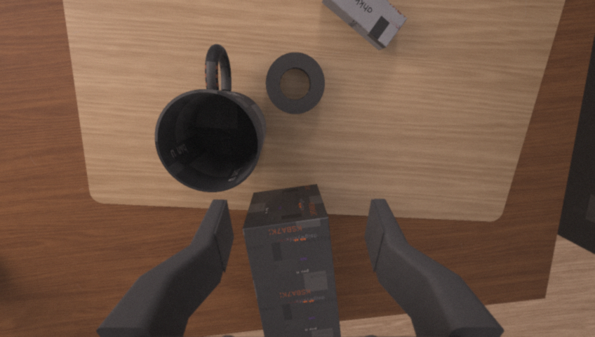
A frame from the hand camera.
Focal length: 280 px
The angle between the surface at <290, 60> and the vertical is 90°.
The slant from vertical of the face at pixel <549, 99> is 90°.
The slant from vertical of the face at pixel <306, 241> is 90°.
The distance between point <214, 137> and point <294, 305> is 19.2 centimeters.
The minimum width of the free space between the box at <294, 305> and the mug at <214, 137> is 4.0 centimeters.
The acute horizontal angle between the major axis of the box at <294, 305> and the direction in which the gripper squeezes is 83°.
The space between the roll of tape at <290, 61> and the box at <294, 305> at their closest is 8.6 centimeters.
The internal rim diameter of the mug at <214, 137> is 7.7 centimeters.
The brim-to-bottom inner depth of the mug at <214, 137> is 9.0 centimeters.
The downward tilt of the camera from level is 74°.
